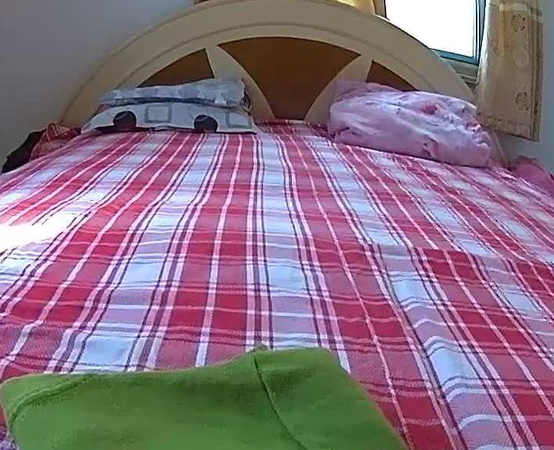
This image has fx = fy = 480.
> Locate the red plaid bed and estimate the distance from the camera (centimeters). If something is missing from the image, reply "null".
(243, 256), 54 cm
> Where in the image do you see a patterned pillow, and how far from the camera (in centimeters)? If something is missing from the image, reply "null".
(177, 108), 163 cm
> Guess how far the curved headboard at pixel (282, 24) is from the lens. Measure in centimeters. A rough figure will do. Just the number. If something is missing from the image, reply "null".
183
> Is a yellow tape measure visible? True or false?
false
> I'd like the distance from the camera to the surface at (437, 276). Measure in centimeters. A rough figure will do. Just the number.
55
